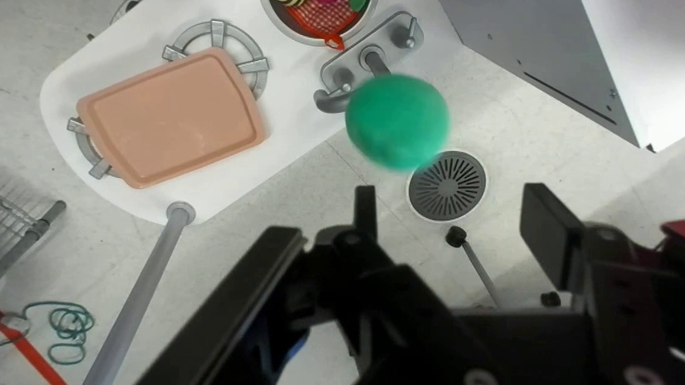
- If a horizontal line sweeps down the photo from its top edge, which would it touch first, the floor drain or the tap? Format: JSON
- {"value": "the tap"}
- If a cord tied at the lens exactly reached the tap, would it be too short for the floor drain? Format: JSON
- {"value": "yes"}
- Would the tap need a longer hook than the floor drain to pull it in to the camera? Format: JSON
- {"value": "no"}
